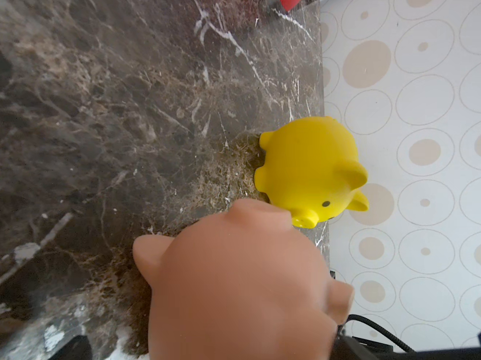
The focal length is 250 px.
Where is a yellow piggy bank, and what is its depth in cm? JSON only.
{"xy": [311, 176], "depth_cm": 24.4}
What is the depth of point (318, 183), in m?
0.242
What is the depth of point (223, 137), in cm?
23.6
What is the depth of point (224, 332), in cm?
9.6
